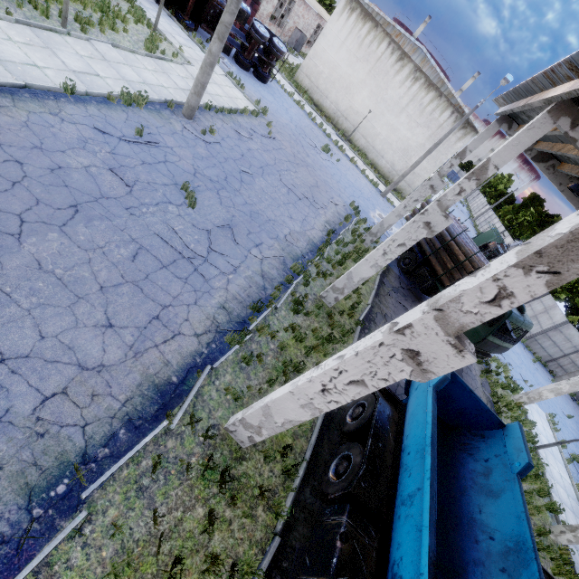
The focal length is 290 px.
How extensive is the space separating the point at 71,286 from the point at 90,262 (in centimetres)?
72

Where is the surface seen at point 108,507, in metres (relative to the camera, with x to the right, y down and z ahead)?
(-2.72, 3.28, 4.34)

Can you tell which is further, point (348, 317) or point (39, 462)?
point (348, 317)

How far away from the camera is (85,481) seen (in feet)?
14.3

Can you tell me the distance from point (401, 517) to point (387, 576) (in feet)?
3.07

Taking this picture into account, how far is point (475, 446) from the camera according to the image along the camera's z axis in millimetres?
7246

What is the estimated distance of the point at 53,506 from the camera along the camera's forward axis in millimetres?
4031

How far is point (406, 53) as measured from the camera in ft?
80.7

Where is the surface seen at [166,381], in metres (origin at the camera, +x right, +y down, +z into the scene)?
(-2.50, 1.86, 5.85)

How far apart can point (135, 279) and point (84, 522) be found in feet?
14.6

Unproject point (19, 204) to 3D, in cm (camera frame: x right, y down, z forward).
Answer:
(-564, -179, 605)

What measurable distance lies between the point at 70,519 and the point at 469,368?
1730cm

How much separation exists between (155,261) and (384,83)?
28.6 meters

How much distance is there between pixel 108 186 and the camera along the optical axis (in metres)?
7.71

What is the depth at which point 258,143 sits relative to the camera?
15.4 m

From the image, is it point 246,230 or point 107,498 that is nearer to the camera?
point 107,498

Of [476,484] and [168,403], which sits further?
[476,484]

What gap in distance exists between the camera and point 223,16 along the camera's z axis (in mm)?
9961

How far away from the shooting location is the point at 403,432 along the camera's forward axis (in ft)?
22.2

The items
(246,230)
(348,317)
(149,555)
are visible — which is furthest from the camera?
(348,317)

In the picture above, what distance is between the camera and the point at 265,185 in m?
13.2

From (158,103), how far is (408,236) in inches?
431

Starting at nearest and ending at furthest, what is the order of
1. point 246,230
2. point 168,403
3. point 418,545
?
1. point 418,545
2. point 168,403
3. point 246,230
